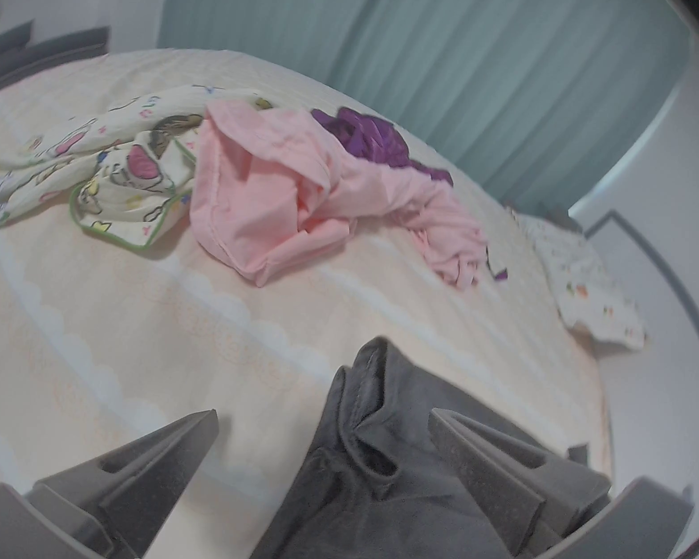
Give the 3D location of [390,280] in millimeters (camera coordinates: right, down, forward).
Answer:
(39, 0, 222)

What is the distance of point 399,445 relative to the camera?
119 mm

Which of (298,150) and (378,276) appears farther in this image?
(378,276)

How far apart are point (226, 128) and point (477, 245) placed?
284mm

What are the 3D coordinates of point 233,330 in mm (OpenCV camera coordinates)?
(-68, 29, 123)

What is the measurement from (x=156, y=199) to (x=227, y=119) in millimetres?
80

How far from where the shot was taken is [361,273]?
20.7cm

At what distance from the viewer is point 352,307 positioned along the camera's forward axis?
17.9 centimetres

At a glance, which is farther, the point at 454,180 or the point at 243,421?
the point at 454,180

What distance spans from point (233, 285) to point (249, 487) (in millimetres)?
119

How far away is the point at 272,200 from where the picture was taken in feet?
0.474

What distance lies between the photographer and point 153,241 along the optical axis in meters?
0.113

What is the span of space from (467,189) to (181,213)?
0.835m

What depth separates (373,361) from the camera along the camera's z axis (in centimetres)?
14.2

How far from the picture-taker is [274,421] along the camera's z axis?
106mm

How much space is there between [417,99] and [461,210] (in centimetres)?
120.0

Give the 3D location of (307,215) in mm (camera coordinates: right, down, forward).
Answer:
(-30, -48, 166)

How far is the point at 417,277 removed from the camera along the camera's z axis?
0.818 feet

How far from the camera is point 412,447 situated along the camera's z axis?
122 mm

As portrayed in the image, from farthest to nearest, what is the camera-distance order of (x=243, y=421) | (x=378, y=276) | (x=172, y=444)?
(x=378, y=276) > (x=243, y=421) > (x=172, y=444)

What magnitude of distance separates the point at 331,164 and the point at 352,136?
0.429 ft

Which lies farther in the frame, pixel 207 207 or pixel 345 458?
pixel 207 207

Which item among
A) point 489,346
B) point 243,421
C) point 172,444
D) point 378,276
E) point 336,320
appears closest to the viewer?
point 172,444
